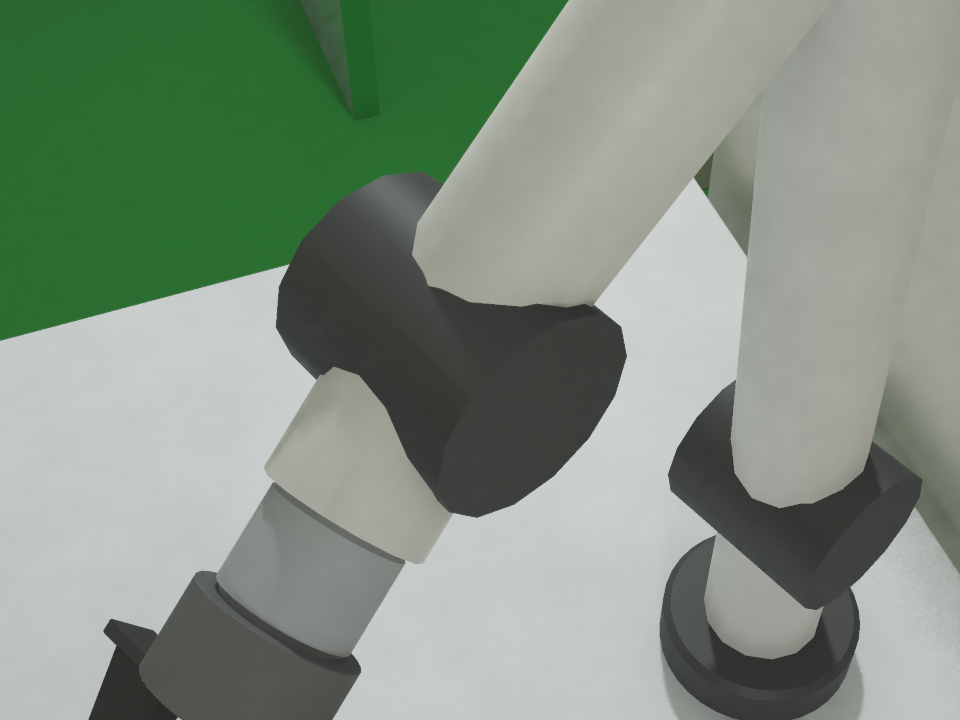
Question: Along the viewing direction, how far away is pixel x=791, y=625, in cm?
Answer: 73.4

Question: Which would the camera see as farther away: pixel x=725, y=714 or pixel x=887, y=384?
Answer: pixel x=887, y=384

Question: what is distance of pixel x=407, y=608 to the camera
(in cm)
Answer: 82.4

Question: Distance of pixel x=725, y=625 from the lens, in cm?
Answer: 75.3

